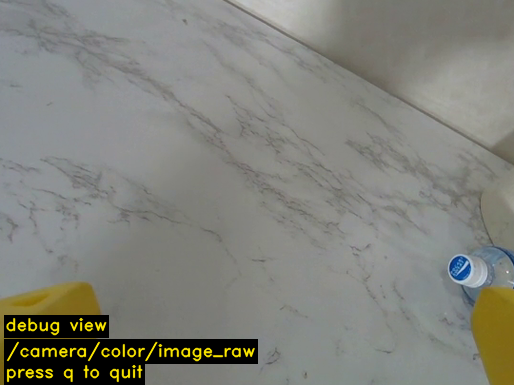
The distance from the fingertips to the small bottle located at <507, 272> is 13.8 inches.
